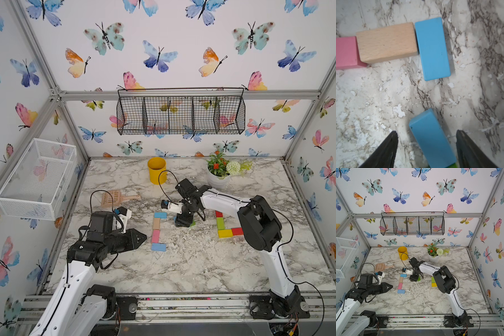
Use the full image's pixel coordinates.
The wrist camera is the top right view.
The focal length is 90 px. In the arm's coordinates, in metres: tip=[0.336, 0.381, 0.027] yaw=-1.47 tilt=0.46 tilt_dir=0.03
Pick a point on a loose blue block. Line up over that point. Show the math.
Loose blue block: pixel (431, 136)
Going straight down, the gripper lands at: (425, 134)
Offset right in the picture ~ 0.006 m
Offset up in the picture ~ -0.002 m
Picture right, in the arm's axes = (cos(yaw), sin(yaw)) = (cos(-1.47), sin(-1.47)) = (0.101, -0.995)
Picture up, in the arm's axes = (-sin(yaw), cos(yaw)) = (0.995, 0.101)
Move = offset right * picture right + offset up * picture up = 0.006 * (0.101, -0.995) + (-0.002) * (0.995, 0.101) = (-0.001, -0.006) m
New position = tip + move = (0.336, 0.381) + (-0.001, -0.006) = (0.335, 0.375) m
Distance to move = sqrt((-0.001)**2 + (-0.006)**2) = 0.006 m
Lined up before the move (within 0.02 m)? 0.006 < 0.02, so yes
